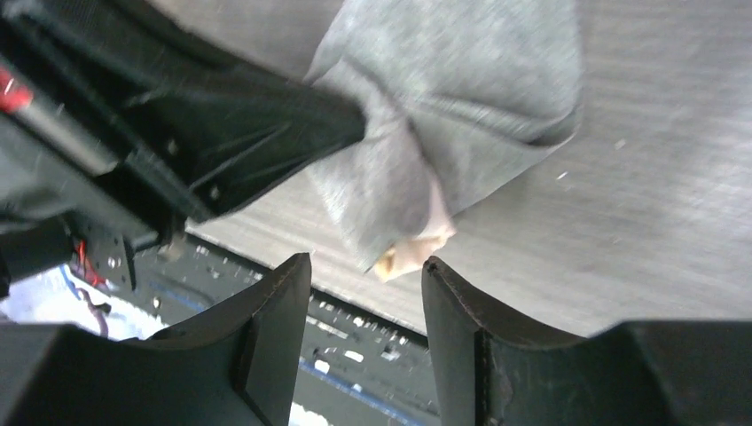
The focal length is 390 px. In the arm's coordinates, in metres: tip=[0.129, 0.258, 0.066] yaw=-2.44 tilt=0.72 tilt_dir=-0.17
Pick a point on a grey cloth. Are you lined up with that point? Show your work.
Grey cloth: at (458, 70)
Where the gripper would land, going straight down: (388, 244)
Error right in the picture ~ 0.016 m
Error up in the picture ~ 0.072 m
Picture right, in the arm's axes = (cos(yaw), sin(yaw)) = (cos(-2.44), sin(-2.44)) = (-0.764, -0.645)
Picture up, in the arm's axes = (-sin(yaw), cos(yaw)) = (0.645, -0.764)
Move = error right * picture right + error up * picture up = 0.016 * (-0.764, -0.645) + 0.072 * (0.645, -0.764) = (0.034, -0.065) m
Goal = tip + move = (0.129, 0.258) + (0.034, -0.065) = (0.163, 0.193) m
Distance to move = sqrt(0.034**2 + (-0.065)**2) = 0.073 m
Lined up (within 0.02 m)? 0.073 >= 0.02, so no
